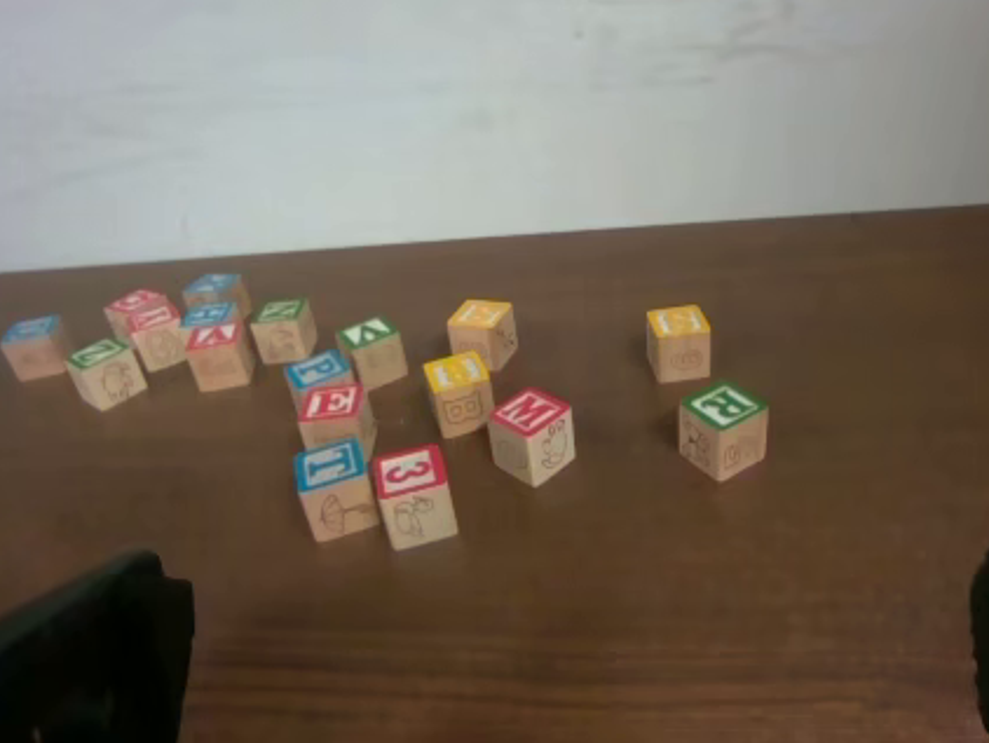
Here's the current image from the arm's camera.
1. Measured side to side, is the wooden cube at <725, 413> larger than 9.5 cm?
No.
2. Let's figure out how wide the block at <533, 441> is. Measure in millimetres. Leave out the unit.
40
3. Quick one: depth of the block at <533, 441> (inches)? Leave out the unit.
13.8
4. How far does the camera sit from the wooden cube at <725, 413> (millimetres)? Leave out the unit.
350
